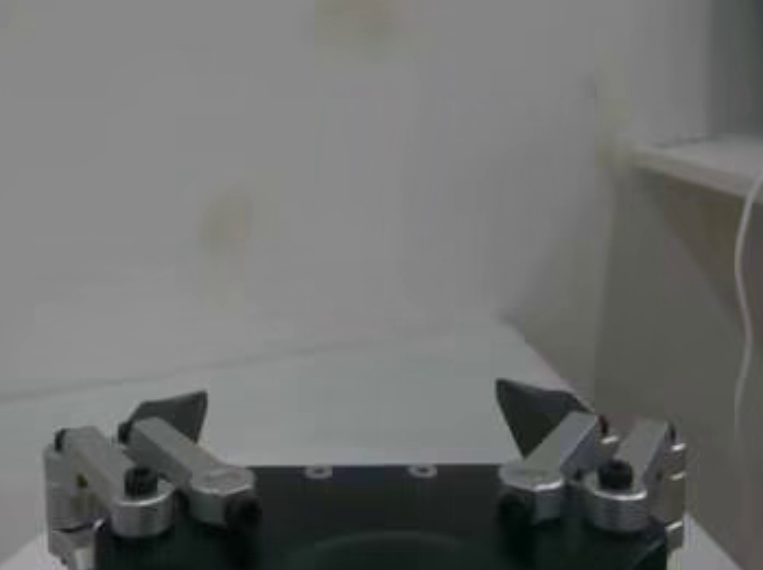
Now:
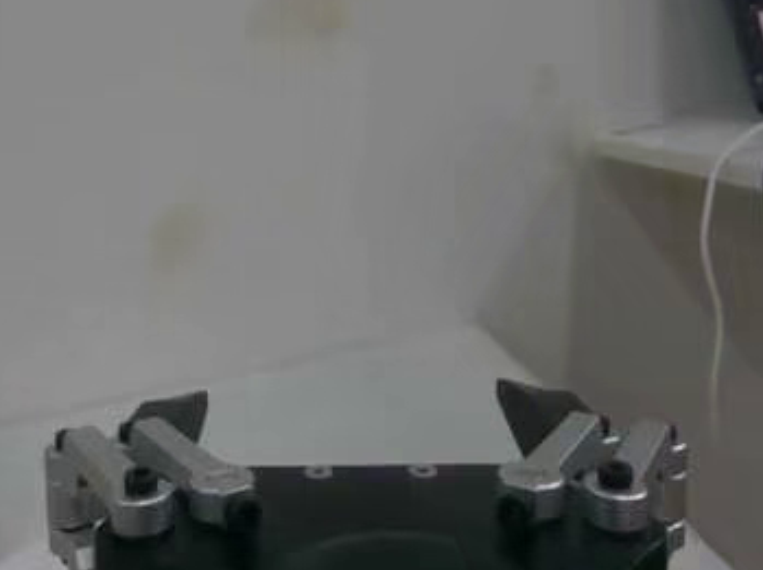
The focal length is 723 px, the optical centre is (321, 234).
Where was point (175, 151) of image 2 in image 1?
[230, 143]
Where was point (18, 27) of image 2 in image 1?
[88, 19]
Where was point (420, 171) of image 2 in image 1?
[463, 173]
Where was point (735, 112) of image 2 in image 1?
out of view
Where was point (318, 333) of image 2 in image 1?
[355, 323]
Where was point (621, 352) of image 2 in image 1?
[650, 359]
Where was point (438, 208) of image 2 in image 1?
[478, 210]
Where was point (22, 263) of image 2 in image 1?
[81, 242]
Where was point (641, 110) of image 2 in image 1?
[684, 123]
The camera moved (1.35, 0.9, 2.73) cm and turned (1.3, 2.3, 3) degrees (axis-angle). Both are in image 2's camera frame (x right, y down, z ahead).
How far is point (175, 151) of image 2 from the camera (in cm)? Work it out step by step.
Same point in image 1: (230, 143)
Lens distortion: small
Corrected for the turn = (230, 143) rotated by (-1.3, -2.3, -3) degrees = (196, 165)
Parallax in x = 196 - 175 = 21 px
Pixels from centre = 196 - 321 = -125 px
Depth = (focal length * move right - pixels from centre * move ahead) / parallax = (723 * 1.35 - (-125) * 2.73) / 21 = (976.05 - (-341.25)) / 21 = 1317.3 / 21 = 62.7 cm
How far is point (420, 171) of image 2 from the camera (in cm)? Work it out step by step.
Same point in image 1: (463, 173)
Lens distortion: small
Corrected for the turn = (463, 173) rotated by (-1.3, -2.3, -3) degrees = (430, 183)
Parallax in y = 183 - 171 = 12 px
Pixels from centre = 183 - 234 = -51 px
Depth = (focal length * move down - pixels from centre * move ahead) / parallax = (723 * 0.9 - (-51) * 2.73) / 12 = (650.7 - (-139.23)) / 12 = 789.93 / 12 = 65.8 cm
